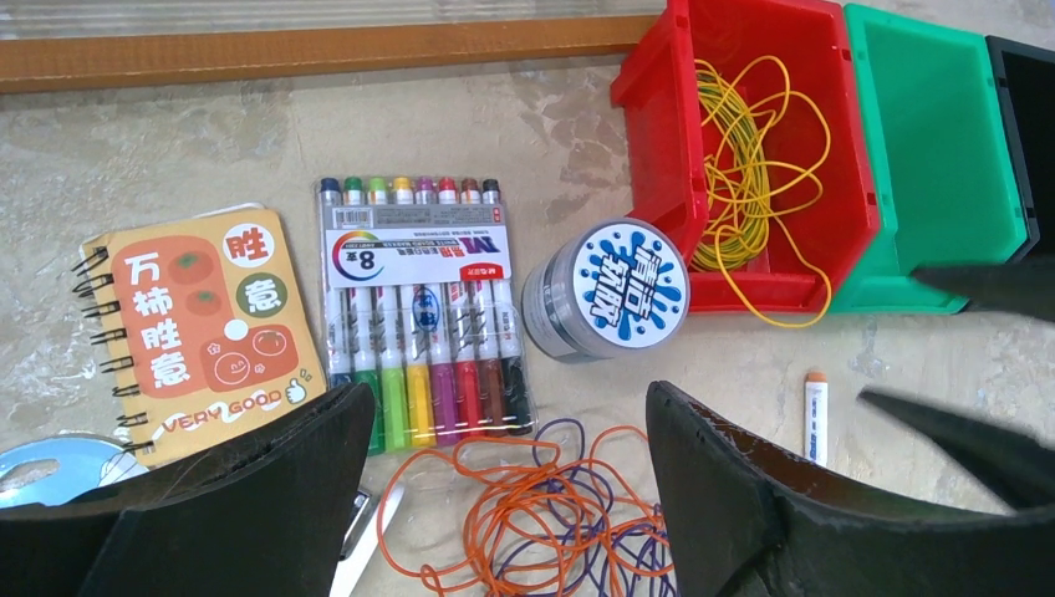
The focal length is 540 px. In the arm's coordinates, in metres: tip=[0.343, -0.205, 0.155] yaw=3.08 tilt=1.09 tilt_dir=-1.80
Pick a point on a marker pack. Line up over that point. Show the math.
Marker pack: pixel (419, 307)
Spot straight below the gripper: (440, 410)
Offset right in the picture ≈ -0.013 m
Offset up in the picture ≈ 0.051 m
Picture right, in the arm's axes = (cos(yaw), sin(yaw)) = (cos(3.08), sin(3.08)) = (-0.998, 0.062)
Picture up, in the arm's axes = (-sin(yaw), cos(yaw)) = (-0.062, -0.998)
Move = offset right × picture right + offset up × picture up = -0.013 × (-0.998, 0.062) + 0.051 × (-0.062, -0.998) = (0.010, -0.052) m
New position = tip + move = (0.343, -0.205) + (0.010, -0.052) = (0.353, -0.257) m
Distance to move = √(0.010² + (-0.052)²) = 0.053 m
Lined up before moving (within 0.02 m)? 0.053 ≥ 0.02, so no
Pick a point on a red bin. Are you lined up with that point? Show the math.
Red bin: pixel (723, 31)
Spot straight below the gripper: (440, 410)
Offset right in the picture ≈ 0.151 m
Offset up in the picture ≈ 0.222 m
Picture right, in the arm's axes = (cos(yaw), sin(yaw)) = (cos(3.08), sin(3.08)) = (-0.998, 0.062)
Picture up, in the arm's axes = (-sin(yaw), cos(yaw)) = (-0.062, -0.998)
Move = offset right × picture right + offset up × picture up = 0.151 × (-0.998, 0.062) + 0.222 × (-0.062, -0.998) = (-0.164, -0.212) m
New position = tip + move = (0.343, -0.205) + (-0.164, -0.212) = (0.179, -0.417) m
Distance to move = √((-0.164)² + (-0.212)²) = 0.268 m
Lined up (within 0.02 m)? 0.268 ≥ 0.02, so no
